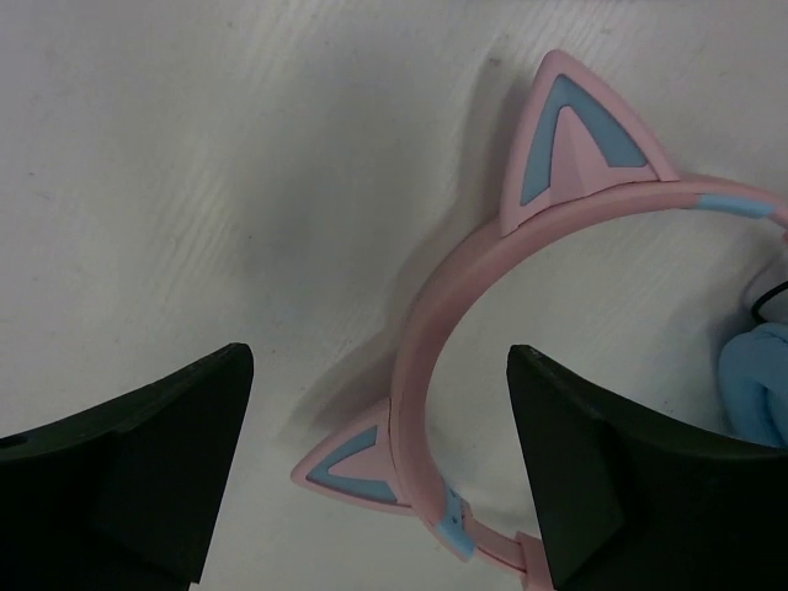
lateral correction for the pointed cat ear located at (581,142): right
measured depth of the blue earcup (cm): 17.7
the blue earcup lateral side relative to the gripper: right
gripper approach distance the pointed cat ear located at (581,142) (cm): 4.0
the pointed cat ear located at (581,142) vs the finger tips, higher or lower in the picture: higher
